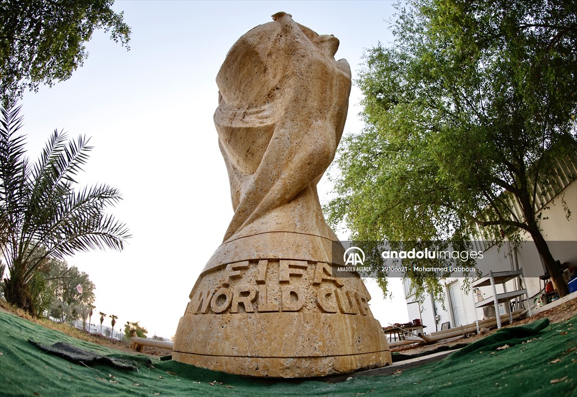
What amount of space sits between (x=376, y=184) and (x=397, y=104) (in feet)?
8.43

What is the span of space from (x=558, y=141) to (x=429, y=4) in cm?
434

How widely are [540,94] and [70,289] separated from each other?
12899mm

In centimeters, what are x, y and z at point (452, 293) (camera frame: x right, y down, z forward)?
(754, 436, 1998)

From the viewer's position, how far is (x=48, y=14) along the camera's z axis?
6.52 metres

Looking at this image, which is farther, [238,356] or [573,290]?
[573,290]

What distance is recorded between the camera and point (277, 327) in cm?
349

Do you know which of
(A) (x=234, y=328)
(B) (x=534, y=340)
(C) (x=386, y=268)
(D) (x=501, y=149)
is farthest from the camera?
(C) (x=386, y=268)

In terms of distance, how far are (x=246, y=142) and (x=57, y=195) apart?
5.02 m

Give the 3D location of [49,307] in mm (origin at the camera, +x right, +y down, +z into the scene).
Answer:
(-4841, 2206, 8805)

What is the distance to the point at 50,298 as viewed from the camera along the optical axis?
902cm

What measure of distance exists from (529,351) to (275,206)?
2.51 metres

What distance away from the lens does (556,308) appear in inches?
330

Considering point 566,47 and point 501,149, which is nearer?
point 566,47

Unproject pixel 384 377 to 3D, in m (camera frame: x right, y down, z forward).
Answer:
(0.73, 1.36, 3.32)

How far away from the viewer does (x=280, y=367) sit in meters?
3.39

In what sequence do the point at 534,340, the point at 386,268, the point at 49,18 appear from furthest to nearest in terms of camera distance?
the point at 386,268 > the point at 49,18 > the point at 534,340

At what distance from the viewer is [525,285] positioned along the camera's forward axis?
12.8 meters

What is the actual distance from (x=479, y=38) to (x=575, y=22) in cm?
148

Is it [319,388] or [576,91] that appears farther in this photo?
[576,91]

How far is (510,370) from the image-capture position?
2219 mm

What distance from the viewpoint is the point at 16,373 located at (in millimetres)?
1878

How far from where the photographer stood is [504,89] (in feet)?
30.2
